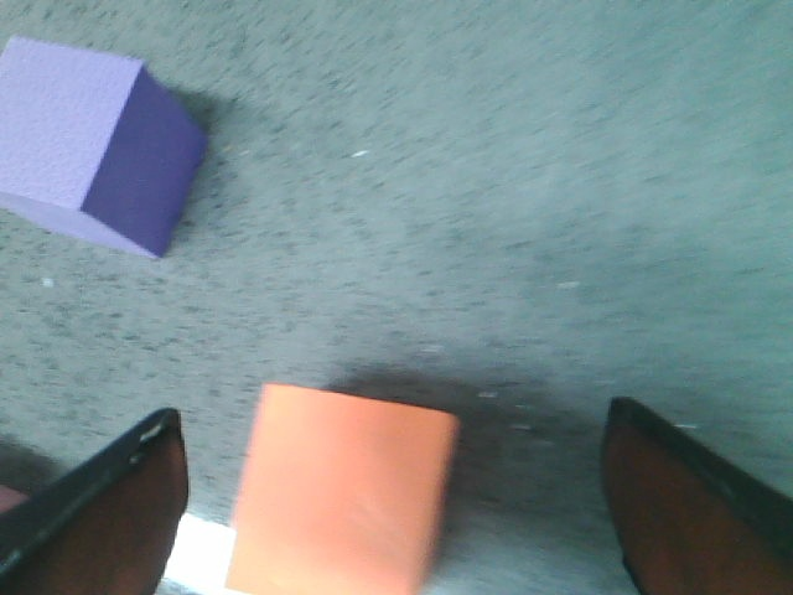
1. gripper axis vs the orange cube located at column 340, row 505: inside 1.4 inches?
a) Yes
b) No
b
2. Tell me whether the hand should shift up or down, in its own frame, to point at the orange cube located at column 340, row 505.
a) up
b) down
b
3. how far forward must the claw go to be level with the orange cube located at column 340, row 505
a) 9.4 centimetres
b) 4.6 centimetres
b
